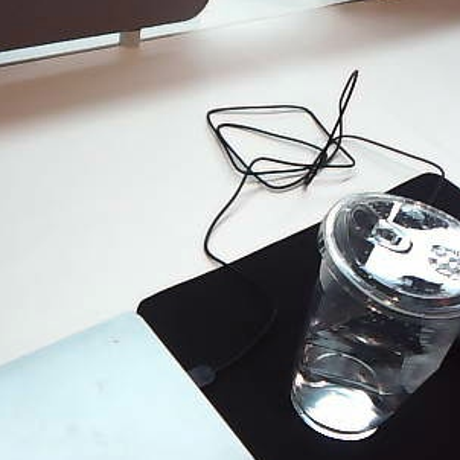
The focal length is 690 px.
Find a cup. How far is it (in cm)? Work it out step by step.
Pixel: (407, 270)
Edge pixels: (310, 307), (456, 333)
Size in pixels = √((456 − 310)² + (333 − 307)²) = 148 px
Actual size ≈ 7.8 cm
Distance from the camera = focal length × actual size / size in pixels = 690 × 7.8 / 148 = 36.4 cm
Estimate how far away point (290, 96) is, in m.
0.77
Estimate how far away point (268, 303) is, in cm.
52.6
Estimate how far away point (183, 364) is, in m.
0.47
